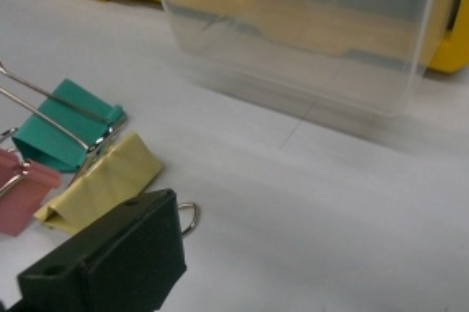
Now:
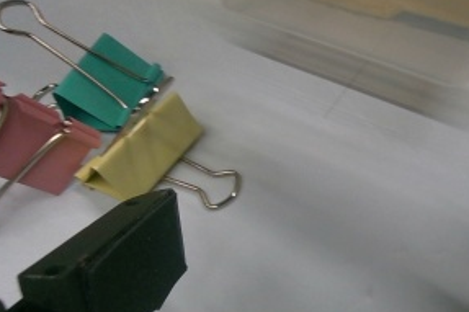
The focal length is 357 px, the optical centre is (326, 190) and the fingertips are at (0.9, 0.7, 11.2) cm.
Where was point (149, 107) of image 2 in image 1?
[107, 147]
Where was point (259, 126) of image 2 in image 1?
[216, 160]
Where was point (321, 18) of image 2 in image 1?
[276, 58]
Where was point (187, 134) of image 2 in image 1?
[146, 170]
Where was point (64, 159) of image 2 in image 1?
[23, 200]
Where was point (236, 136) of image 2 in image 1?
[194, 170]
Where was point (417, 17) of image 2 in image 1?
[363, 53]
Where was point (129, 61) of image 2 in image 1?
[91, 103]
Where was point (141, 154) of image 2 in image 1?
[100, 191]
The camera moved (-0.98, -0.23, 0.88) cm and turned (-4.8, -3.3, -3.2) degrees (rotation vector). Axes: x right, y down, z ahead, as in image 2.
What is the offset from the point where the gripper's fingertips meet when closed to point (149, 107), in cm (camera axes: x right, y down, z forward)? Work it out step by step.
Same point in image 1: (107, 147)
Lens distortion: small, but there's too little parallax to triangulate reliably
Depth ≈ 12.8 cm
Right of the camera = (x - centre x) * depth / focal length = (149 - 326) * 12.8 / 357 = -6.3 cm
Down from the camera = (y - centre y) * depth / focal length = (107 - 190) * 12.8 / 357 = -3.0 cm
Offset = (right, down, depth) - fingertips = (-6.3, -3.0, 12.8) - (0.9, 0.7, 11.2) = (-7.2, -3.7, 1.6) cm
Between the fingers? no
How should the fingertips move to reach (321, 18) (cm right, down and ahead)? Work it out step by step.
Same point in image 1: (276, 58)
Lens distortion: small
With the camera's turn undone = (276, 58) rotated by (4.8, 3.3, 3.2) degrees = (304, 22)
Parallax in x = 304 - 321 = -17 px
Pixels from centre = 304 - 326 = -22 px
Depth = (focal length * move right - pixels from centre * move ahead) / parallax = (357 * (-0.98) - (-22) * 0.88) / (-17) = (-349.86 - (-19.36)) / (-17) = -330.5 / (-17) = 19.4 cm
Right of the camera = (x - centre x) * depth / focal length = (321 - 326) * 19.4 / 357 = -0.3 cm
Down from the camera = (y - centre y) * depth / focal length = (18 - 190) * 19.4 / 357 = -9.3 cm
Offset = (right, down, depth) - fingertips = (-0.3, -9.3, 19.4) - (0.9, 0.7, 11.2) = (-1.2, -10.0, 8.2) cm
Between the fingers? no
